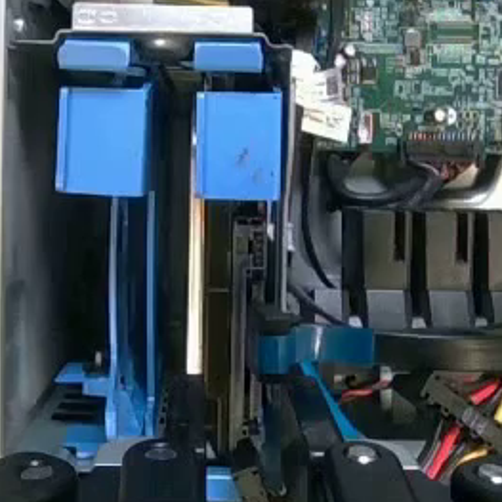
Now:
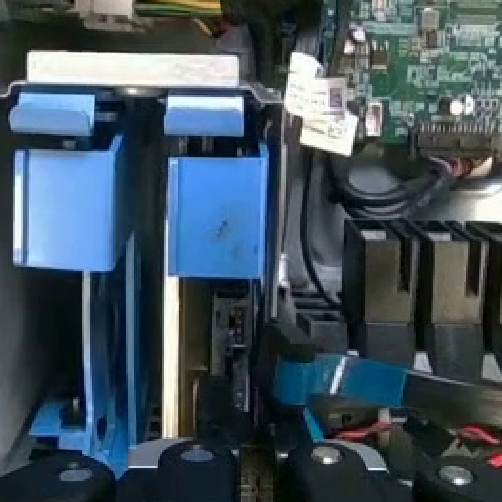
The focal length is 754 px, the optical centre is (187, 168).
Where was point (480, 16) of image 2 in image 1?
[457, 36]
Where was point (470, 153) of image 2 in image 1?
[454, 159]
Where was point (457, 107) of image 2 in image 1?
[440, 116]
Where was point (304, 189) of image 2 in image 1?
[304, 197]
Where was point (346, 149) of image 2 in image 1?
[342, 138]
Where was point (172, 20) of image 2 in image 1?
hidden
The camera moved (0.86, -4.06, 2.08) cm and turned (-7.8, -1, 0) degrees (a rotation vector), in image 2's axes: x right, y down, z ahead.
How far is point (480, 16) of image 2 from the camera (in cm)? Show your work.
Match in image 1: (457, 36)
Lens distortion: small
Without the rotation = (457, 36) rotated by (7.8, 1, 0) degrees = (482, -74)
Shift in y = -74 - 16 = -90 px
Pixels from centre = -74 - 168 = -242 px
Depth = (focal length * move down - pixels from centre * move ahead) / shift = (754 * (-4.06) - (-242) * 2.08) / (-90) = (-3061.24 - (-503.36)) / (-90) = -2557.88 / (-90) = 28.4 cm
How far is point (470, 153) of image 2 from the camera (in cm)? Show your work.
Match in image 1: (454, 159)
Lens distortion: small
Without the rotation = (454, 159) rotated by (7.8, 1, 0) degrees = (472, 55)
Shift in y = 55 - 153 = -98 px
Pixels from centre = 55 - 168 = -113 px
Depth = (focal length * move down - pixels from centre * move ahead) / shift = (754 * (-4.06) - (-113) * 2.08) / (-98) = (-3061.24 - (-235.04)) / (-98) = -2826.2 / (-98) = 28.8 cm
